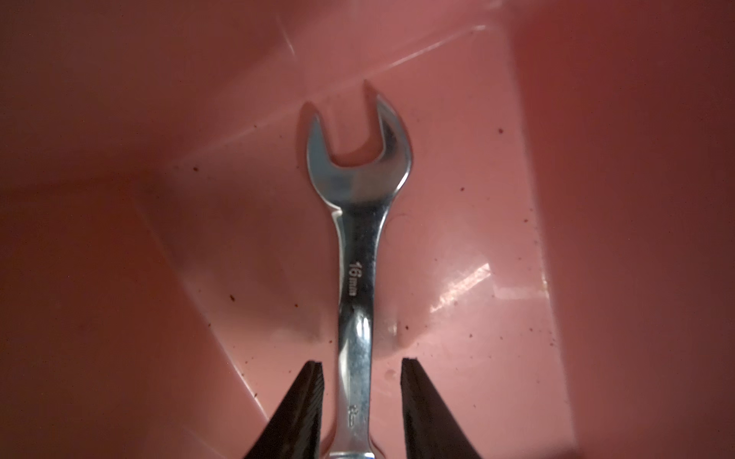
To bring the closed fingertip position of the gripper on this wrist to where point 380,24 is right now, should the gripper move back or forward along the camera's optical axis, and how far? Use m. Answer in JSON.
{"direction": "back", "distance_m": 0.025}

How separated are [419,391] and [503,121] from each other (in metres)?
0.08

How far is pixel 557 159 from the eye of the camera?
76 millimetres

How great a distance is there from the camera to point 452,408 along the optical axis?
0.378ft

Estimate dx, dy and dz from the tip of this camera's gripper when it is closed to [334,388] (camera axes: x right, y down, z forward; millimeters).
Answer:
(-13, 14, 14)

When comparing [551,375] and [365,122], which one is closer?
[365,122]

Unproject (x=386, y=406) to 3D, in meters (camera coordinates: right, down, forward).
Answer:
(0.010, 0.076, 0.116)

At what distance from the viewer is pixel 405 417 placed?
92 mm

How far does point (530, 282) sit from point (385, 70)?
0.277ft

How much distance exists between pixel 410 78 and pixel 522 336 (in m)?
0.10

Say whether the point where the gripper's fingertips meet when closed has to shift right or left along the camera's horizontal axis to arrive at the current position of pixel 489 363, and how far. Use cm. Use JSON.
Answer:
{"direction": "right", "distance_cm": 5.2}

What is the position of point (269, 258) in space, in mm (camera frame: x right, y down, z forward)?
(-35, 11, 96)

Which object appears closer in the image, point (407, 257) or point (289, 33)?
point (289, 33)

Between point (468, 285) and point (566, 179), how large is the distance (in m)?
0.04

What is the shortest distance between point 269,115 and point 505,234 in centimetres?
8.6

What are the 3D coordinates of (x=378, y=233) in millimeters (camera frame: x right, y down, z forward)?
(5, 2, 88)

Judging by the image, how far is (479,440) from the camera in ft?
0.40

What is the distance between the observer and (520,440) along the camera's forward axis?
0.388ft

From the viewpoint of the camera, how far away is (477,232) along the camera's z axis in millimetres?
89

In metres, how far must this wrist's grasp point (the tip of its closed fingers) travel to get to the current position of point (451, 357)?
0.04

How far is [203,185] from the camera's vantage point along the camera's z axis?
0.291 ft

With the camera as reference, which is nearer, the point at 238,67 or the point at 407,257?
the point at 238,67

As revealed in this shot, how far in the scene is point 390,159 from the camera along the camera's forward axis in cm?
8.2

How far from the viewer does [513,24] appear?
0.227 feet

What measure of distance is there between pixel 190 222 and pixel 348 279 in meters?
0.06
